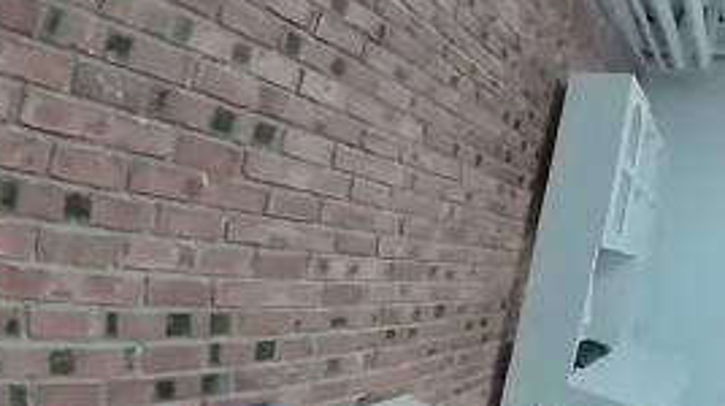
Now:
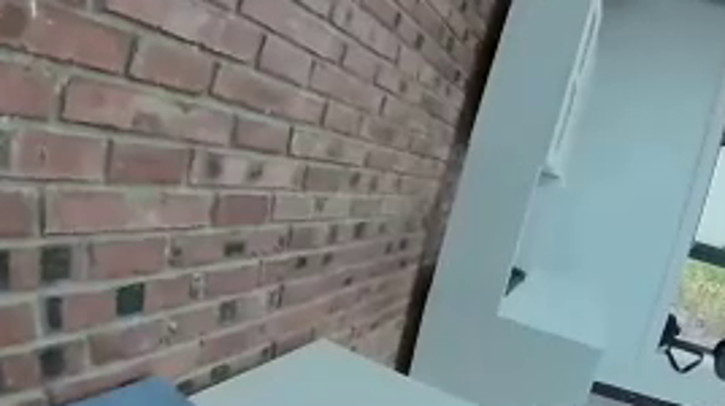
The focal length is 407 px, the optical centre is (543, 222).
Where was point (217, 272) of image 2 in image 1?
[326, 337]
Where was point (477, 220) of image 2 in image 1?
[547, 300]
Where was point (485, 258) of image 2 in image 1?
[554, 332]
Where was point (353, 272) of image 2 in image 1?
[435, 344]
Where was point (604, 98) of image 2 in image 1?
[680, 175]
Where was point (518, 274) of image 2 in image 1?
[596, 347]
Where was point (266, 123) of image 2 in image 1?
[359, 235]
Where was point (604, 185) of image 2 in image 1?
[689, 258]
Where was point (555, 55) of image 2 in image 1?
[601, 151]
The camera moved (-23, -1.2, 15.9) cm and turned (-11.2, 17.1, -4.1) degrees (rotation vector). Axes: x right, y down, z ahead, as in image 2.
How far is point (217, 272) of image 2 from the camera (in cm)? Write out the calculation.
Same point in image 1: (326, 337)
Lens distortion: too large to triangulate
Estimated depth ~ 52.9 cm
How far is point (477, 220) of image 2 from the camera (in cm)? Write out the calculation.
Same point in image 1: (547, 300)
Lens distortion: small
Without the rotation = (547, 300) rotated by (11.2, -17.1, 4.1) degrees = (420, 216)
Disparity in x = 420 - 477 = -57 px
Pixels from centre = 420 - 543 = -123 px
Depth = (focal length * move right - pixels from centre * move ahead) / disparity = (407 * (-23) - (-123) * 15.9) / (-57) = (-9361 - (-1955.7)) / (-57) = -7405.3 / (-57) = 129.9 cm
